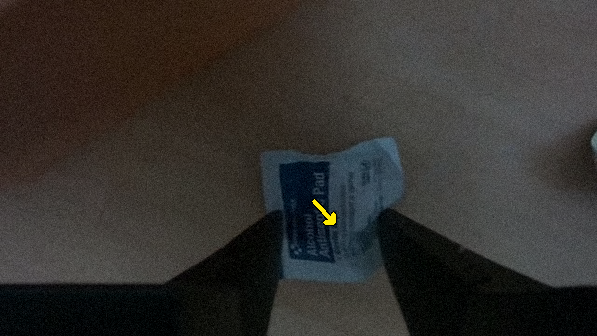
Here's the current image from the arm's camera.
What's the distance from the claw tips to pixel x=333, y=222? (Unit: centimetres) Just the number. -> 1.5
